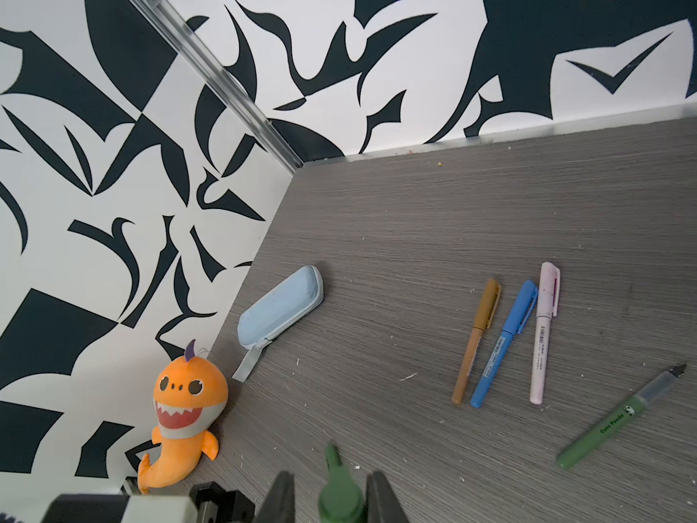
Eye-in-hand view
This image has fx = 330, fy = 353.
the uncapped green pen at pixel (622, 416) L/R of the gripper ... Right
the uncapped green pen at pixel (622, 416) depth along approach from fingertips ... 14.2cm
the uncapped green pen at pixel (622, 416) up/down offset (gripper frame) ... Down: 11.5cm
